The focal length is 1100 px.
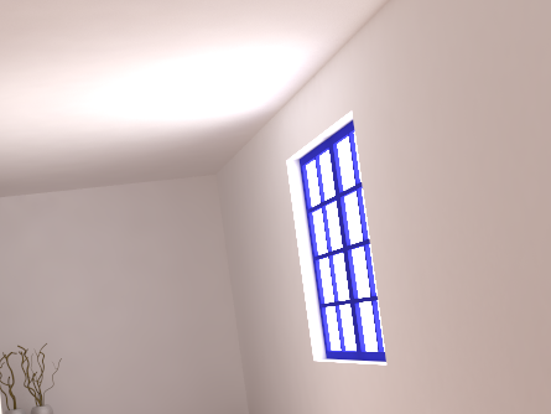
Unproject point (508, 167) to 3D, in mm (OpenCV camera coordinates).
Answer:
(902, -150, 4262)

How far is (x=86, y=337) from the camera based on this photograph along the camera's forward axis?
10353mm

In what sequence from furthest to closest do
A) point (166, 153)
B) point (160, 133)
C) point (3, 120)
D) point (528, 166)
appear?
1. point (166, 153)
2. point (160, 133)
3. point (3, 120)
4. point (528, 166)

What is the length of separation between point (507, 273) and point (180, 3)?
6.18 ft

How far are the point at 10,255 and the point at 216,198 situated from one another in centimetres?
202

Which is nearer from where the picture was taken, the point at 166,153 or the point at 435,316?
the point at 435,316

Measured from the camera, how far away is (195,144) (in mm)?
8846

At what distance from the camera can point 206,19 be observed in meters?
5.30

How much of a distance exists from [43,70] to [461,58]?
2333 mm

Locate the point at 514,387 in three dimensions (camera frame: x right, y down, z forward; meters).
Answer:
(0.97, 0.73, 4.40)

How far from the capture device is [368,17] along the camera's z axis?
5674 millimetres

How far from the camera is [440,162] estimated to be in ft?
16.3

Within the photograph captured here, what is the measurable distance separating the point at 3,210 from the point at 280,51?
16.4 feet

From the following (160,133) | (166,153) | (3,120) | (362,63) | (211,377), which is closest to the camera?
(362,63)

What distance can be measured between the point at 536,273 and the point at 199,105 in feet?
12.0

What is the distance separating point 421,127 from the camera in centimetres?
515

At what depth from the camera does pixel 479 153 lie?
4.52m

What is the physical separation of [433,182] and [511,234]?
2.71ft

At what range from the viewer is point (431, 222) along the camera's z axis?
16.9ft

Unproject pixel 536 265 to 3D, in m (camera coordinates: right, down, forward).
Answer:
(0.98, 0.22, 4.10)

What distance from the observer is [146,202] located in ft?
34.9

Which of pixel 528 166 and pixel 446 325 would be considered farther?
pixel 446 325

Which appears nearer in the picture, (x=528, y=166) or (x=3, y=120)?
(x=528, y=166)
